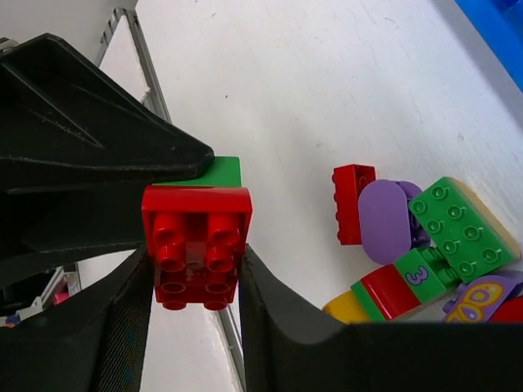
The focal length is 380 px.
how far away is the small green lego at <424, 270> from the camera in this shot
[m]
about 0.244 m
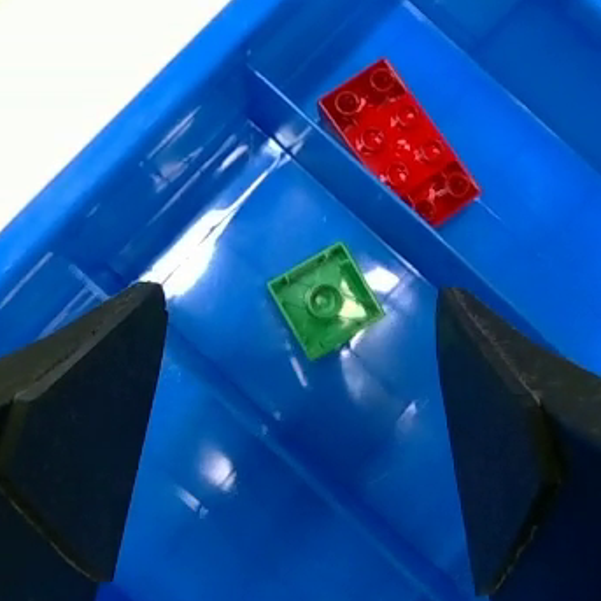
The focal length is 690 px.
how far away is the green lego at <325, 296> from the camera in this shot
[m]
about 0.251 m
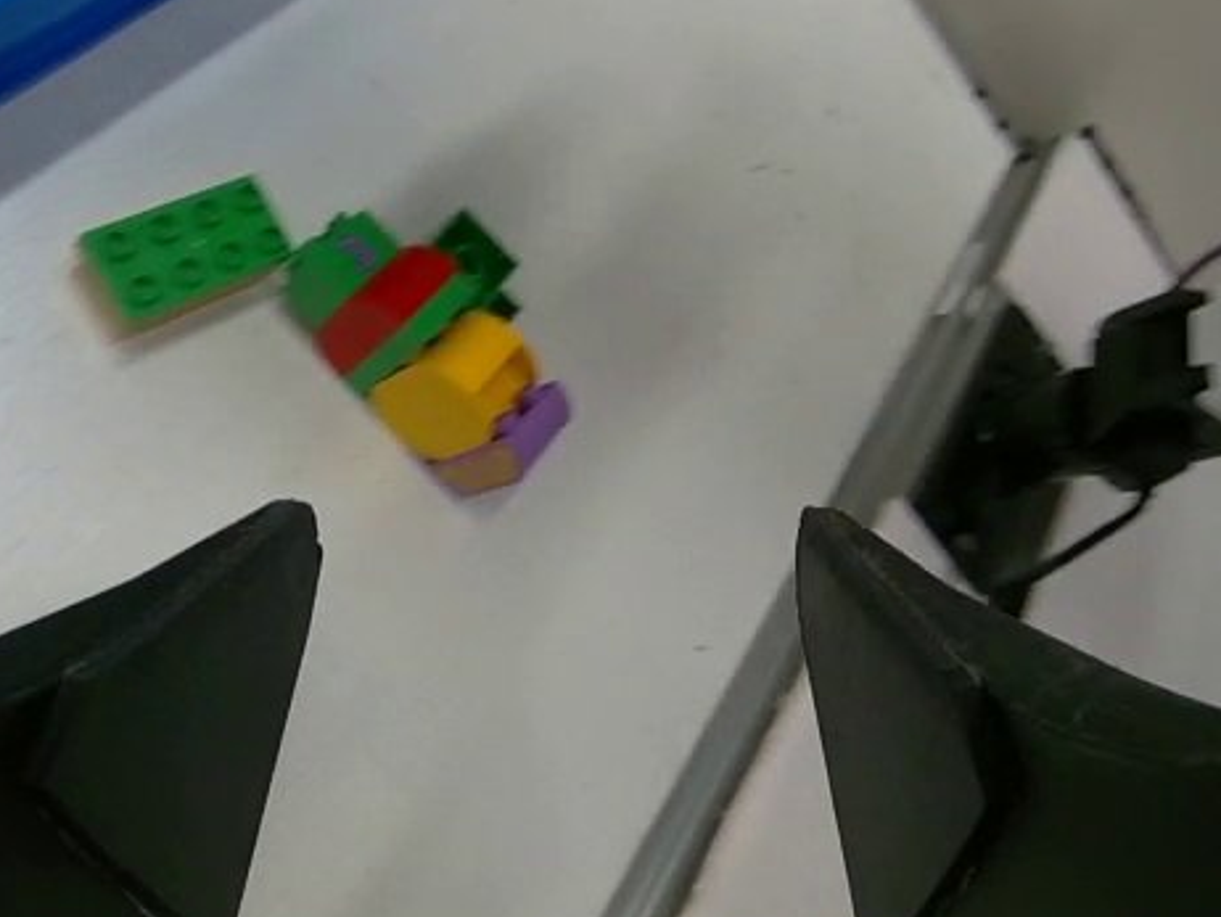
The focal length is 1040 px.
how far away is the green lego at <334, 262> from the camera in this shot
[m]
about 0.356 m
